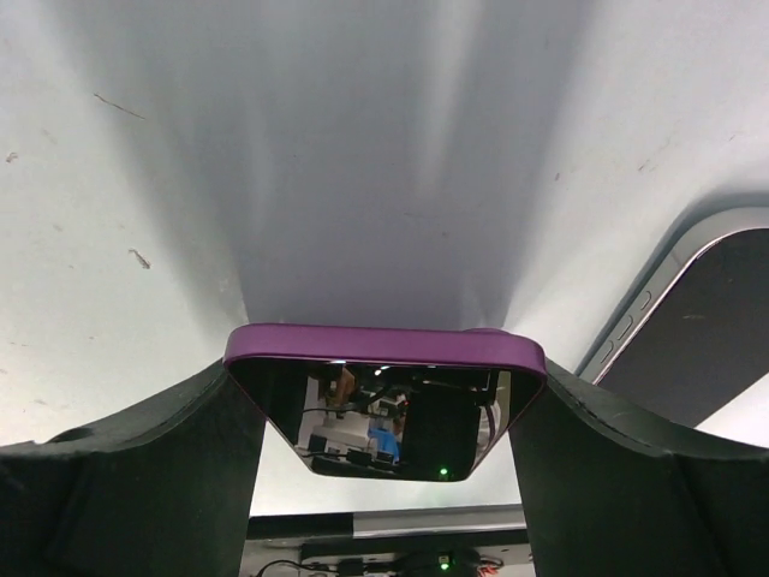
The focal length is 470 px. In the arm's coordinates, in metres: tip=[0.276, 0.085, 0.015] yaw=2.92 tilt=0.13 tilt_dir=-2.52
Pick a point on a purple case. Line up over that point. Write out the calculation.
Purple case: pixel (386, 415)
Spot straight below the gripper: (386, 345)
Offset right in the picture ≈ -0.002 m
Offset up in the picture ≈ -0.006 m
Picture right, in the arm's axes = (cos(yaw), sin(yaw)) = (cos(2.92), sin(2.92)) = (-0.976, 0.220)
Picture up, in the arm's axes = (-sin(yaw), cos(yaw)) = (-0.220, -0.976)
Move = offset right · picture right + offset up · picture up = -0.002 · (-0.976, 0.220) + (-0.006) · (-0.220, -0.976) = (0.003, 0.005) m
New position = tip + move = (0.276, 0.085) + (0.003, 0.005) = (0.279, 0.090) m
Distance to move = √(0.003² + 0.005²) = 0.006 m
Already lined up (within 0.02 m)? 0.006 < 0.02, so yes
